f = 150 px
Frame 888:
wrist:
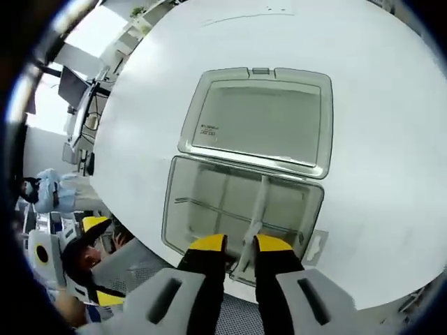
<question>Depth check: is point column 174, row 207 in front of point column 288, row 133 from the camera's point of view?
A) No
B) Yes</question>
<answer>A) No</answer>
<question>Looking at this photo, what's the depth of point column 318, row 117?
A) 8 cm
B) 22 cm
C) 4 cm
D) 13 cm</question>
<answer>D) 13 cm</answer>
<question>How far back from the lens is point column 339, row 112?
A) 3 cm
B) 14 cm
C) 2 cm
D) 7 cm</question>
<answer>B) 14 cm</answer>
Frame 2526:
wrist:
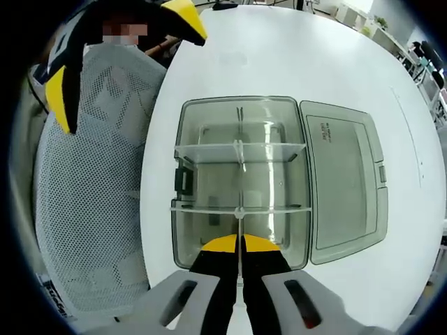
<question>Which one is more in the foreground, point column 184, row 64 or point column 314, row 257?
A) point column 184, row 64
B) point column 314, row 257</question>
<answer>B) point column 314, row 257</answer>
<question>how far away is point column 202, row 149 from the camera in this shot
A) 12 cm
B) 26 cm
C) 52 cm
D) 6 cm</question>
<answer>A) 12 cm</answer>
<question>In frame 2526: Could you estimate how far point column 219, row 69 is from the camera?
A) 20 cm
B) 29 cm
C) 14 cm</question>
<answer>A) 20 cm</answer>
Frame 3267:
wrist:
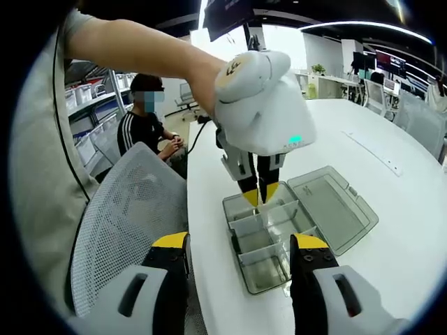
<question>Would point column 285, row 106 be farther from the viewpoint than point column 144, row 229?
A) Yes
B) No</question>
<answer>B) No</answer>
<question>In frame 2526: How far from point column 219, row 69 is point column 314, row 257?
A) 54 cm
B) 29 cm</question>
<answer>B) 29 cm</answer>
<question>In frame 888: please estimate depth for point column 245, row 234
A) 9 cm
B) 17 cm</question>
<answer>B) 17 cm</answer>
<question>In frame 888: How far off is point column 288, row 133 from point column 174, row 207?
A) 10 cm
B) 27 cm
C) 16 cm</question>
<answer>C) 16 cm</answer>
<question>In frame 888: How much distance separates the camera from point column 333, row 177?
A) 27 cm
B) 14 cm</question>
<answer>B) 14 cm</answer>
